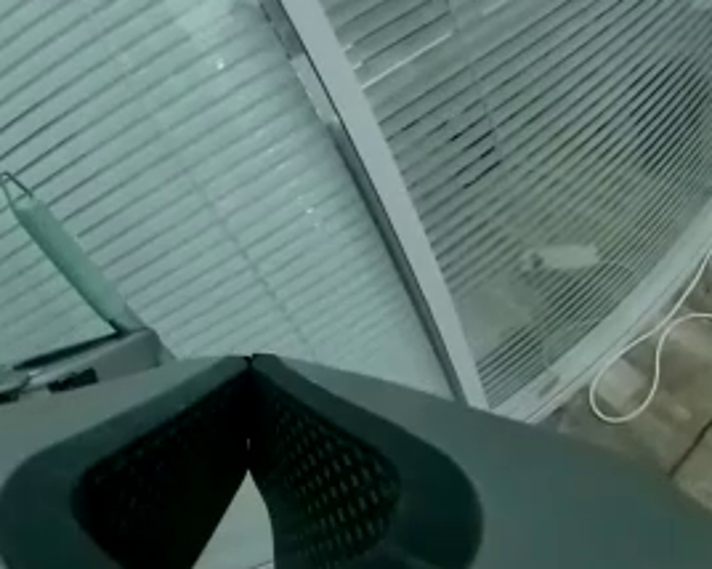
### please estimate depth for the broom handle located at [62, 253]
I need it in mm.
216 millimetres

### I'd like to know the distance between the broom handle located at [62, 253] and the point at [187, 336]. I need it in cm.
28.0 centimetres

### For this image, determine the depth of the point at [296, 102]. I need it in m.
0.385 metres

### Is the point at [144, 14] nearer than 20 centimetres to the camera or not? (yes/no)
No

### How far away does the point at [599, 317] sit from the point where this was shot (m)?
0.868 metres

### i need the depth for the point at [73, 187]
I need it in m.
0.331 metres

